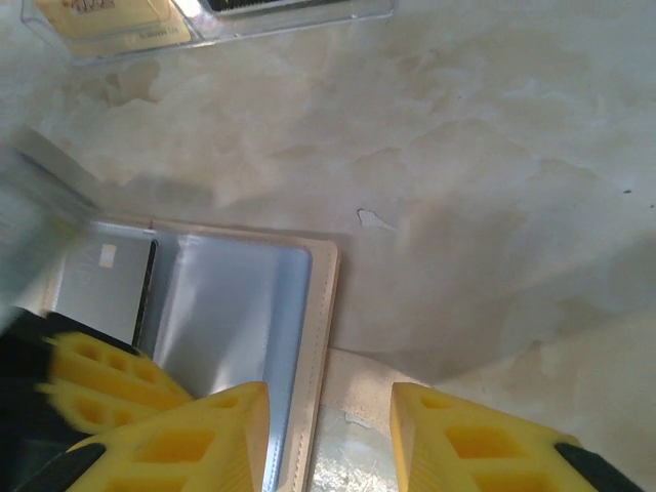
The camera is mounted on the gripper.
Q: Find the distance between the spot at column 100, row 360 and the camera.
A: 14.7 centimetres.
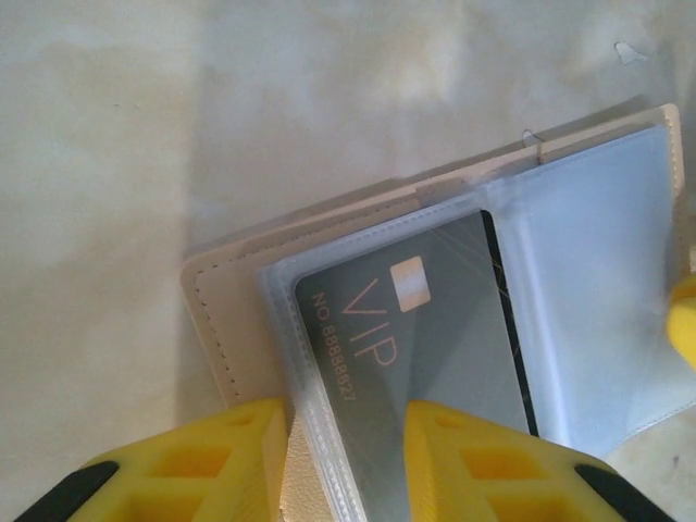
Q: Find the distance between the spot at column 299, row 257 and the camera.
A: 9.6 centimetres.
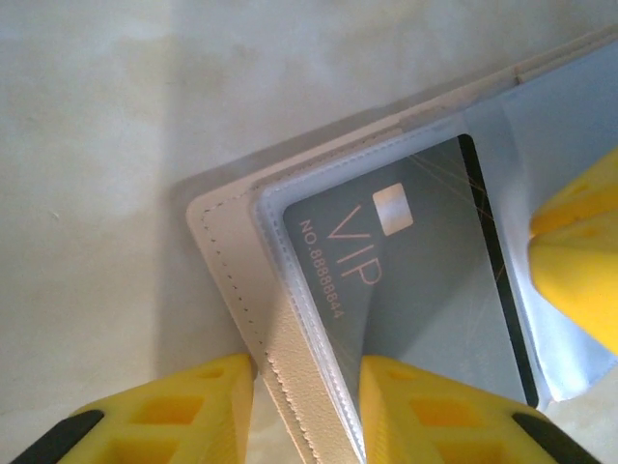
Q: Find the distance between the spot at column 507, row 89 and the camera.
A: 10.6 centimetres.
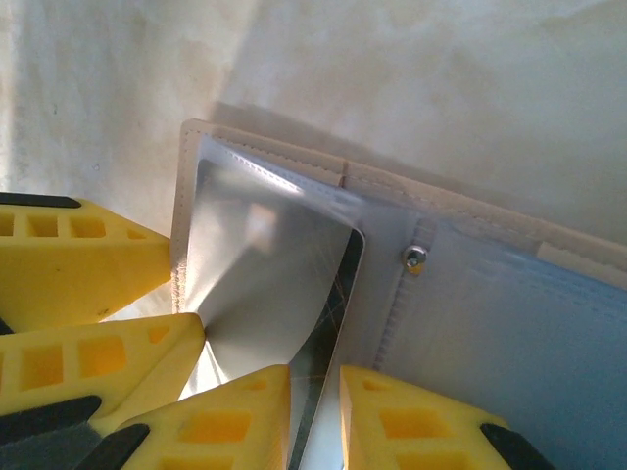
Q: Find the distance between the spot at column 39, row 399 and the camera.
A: 8.0 centimetres.
